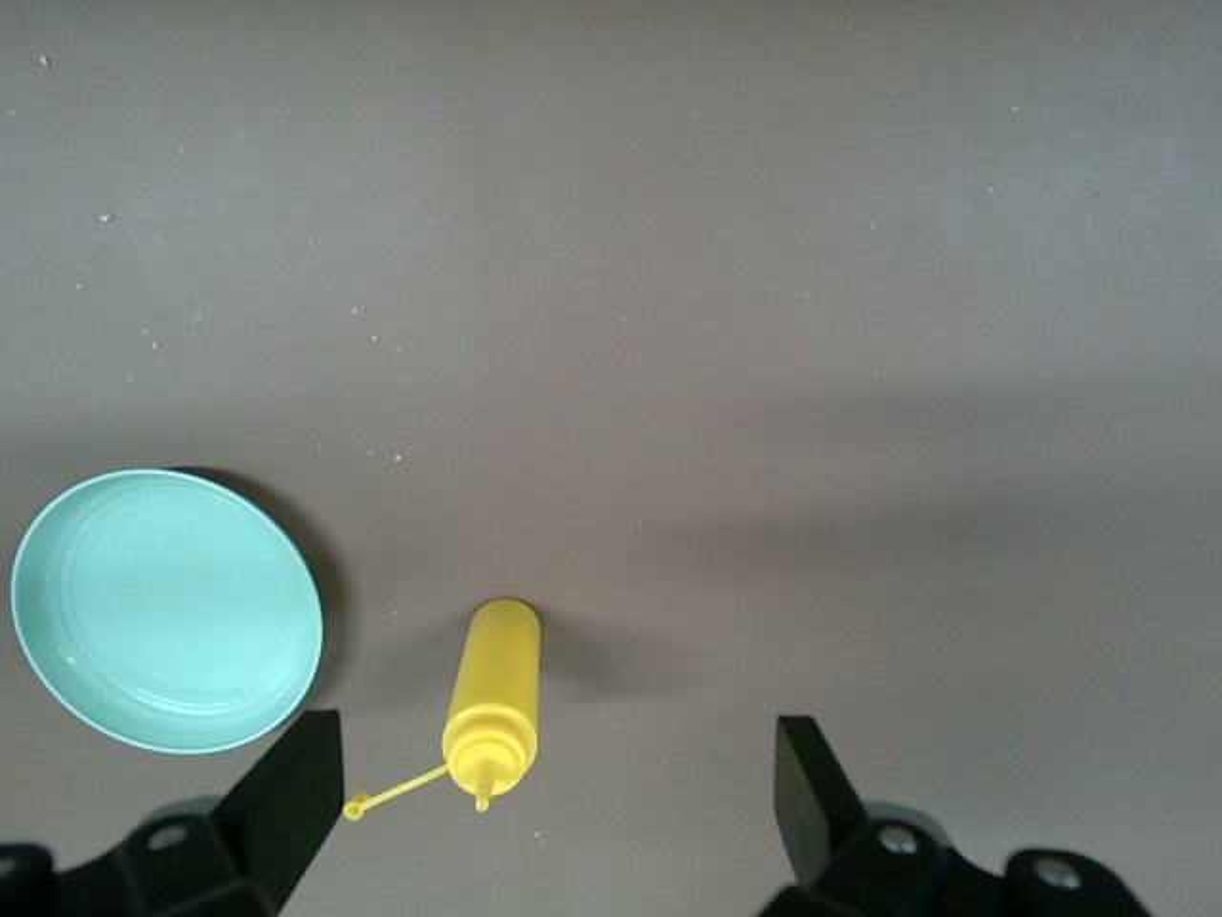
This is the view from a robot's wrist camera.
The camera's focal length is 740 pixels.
Looking at the pale mint-green plate, how wide is it (cm)? Number only. 20.0
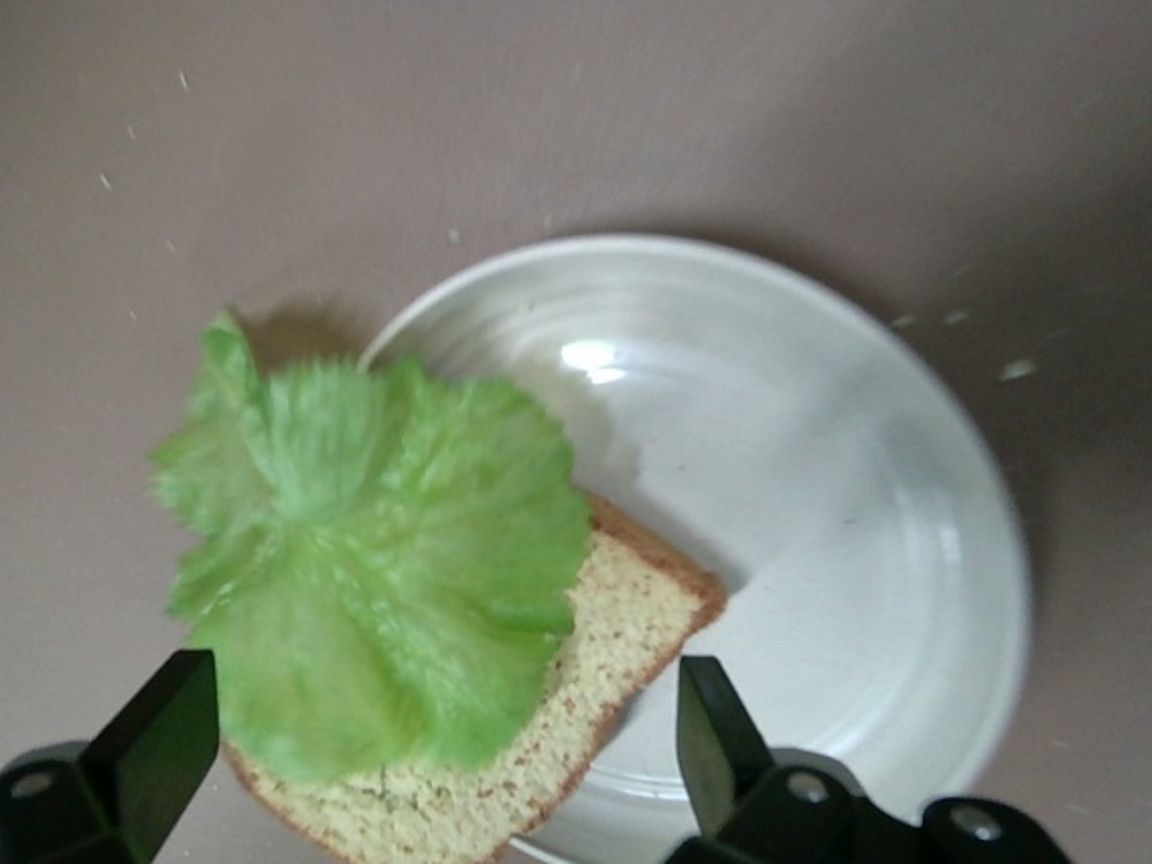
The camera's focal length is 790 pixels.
Looking at the lettuce, how wide is it (cm)? Number only. 12.1
